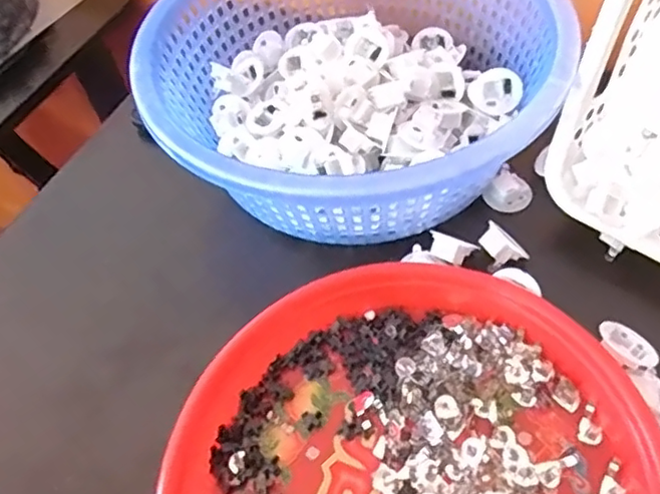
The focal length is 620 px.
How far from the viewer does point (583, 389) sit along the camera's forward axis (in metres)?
0.340

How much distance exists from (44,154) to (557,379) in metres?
0.511

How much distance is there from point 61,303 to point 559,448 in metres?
0.312

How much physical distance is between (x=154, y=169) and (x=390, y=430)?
0.272m

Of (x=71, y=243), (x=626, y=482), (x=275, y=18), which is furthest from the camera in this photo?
(x=275, y=18)

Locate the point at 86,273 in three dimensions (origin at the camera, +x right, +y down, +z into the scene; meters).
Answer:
(-0.163, 0.017, 0.423)

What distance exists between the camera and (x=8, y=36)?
554 mm

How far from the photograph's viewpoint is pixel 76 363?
38.6 cm

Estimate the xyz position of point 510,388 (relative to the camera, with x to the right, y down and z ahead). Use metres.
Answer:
(0.099, 0.077, 0.344)

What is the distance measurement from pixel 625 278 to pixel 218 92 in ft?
1.064

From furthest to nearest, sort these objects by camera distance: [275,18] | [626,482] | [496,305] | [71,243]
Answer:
[275,18], [71,243], [496,305], [626,482]

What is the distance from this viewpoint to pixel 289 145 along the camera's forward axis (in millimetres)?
420

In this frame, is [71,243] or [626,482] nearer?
[626,482]

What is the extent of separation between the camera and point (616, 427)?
0.333 meters

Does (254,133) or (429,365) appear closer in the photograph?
(429,365)

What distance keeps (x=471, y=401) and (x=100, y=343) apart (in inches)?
8.93

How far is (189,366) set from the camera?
1.268ft

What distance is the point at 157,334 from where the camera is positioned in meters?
0.398

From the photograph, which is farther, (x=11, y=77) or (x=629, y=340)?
(x=11, y=77)

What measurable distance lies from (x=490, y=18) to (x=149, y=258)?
1.008 feet

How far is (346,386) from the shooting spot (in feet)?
1.175

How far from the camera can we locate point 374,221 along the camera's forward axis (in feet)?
1.230

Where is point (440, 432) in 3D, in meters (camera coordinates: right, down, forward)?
(0.058, 0.096, 0.328)
